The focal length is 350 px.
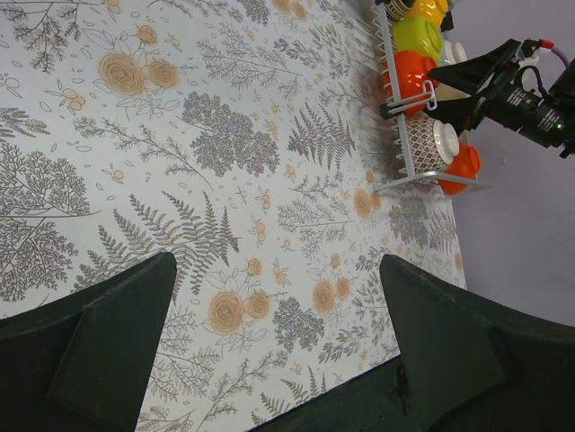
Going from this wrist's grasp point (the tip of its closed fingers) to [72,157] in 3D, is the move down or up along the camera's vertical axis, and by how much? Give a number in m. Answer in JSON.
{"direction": "up", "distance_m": 0.065}

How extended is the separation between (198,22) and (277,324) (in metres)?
0.338

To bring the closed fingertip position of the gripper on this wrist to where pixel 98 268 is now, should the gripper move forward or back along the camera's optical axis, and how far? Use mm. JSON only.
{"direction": "forward", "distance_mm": 120}

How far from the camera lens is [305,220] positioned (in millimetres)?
442

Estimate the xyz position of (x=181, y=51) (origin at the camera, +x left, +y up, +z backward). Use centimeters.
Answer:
(10.2, 17.1, -35.8)

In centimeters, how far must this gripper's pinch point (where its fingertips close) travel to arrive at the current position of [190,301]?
19.4

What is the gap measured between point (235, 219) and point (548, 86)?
0.732m

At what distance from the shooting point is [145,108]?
1.051 ft

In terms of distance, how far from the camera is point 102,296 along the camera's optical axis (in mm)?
95

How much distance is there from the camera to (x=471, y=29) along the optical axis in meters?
0.814

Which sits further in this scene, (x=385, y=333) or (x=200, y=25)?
(x=385, y=333)

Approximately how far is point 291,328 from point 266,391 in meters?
0.070

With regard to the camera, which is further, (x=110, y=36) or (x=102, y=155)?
(x=110, y=36)

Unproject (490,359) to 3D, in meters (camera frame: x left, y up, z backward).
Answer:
(-0.043, -0.029, -0.072)

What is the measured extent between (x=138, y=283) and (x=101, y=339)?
0.026 meters

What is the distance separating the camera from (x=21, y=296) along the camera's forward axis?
0.234m

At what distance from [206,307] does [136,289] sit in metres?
0.227

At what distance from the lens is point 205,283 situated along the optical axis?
0.331 meters

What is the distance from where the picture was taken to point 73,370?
0.077m

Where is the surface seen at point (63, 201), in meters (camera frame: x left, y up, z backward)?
(0.163, 0.014, -0.261)

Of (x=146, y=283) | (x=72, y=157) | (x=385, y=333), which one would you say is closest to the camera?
(x=146, y=283)

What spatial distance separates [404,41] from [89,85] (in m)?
0.537

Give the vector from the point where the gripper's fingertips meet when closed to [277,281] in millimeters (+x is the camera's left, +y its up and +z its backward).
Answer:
(2, -51, -243)

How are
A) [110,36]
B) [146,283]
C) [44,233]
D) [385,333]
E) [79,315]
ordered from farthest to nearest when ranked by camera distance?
[385,333] > [110,36] > [44,233] > [146,283] > [79,315]

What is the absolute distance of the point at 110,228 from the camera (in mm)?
281

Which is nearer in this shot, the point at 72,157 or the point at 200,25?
the point at 72,157

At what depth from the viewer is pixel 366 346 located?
0.483 m
